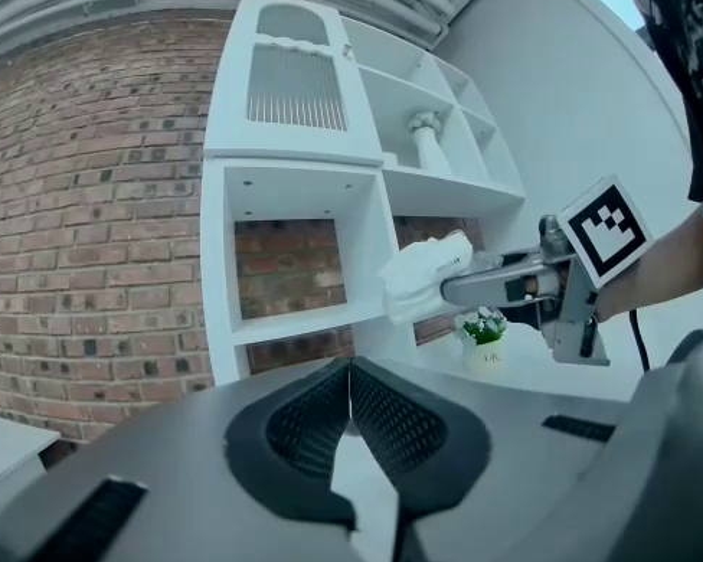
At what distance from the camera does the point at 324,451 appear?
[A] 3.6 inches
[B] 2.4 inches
[A] 3.6 inches
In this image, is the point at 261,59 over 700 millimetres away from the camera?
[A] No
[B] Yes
[A] No
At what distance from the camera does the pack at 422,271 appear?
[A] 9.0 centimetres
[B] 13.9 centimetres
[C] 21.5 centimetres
[C] 21.5 centimetres
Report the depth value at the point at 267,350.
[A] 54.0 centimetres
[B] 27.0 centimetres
[A] 54.0 centimetres
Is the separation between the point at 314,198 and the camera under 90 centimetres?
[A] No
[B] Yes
[B] Yes
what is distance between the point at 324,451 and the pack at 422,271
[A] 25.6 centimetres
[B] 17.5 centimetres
[B] 17.5 centimetres
